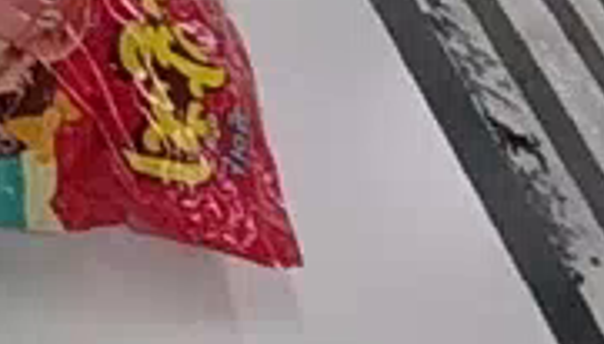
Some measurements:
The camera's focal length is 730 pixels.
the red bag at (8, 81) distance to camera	26 centimeters
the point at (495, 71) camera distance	275 centimeters
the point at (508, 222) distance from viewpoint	220 centimeters
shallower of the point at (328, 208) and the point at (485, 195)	The point at (328, 208)
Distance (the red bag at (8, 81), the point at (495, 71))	265 centimeters
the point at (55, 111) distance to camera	28 centimeters
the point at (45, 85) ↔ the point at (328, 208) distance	21 centimeters
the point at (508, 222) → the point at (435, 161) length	173 centimeters
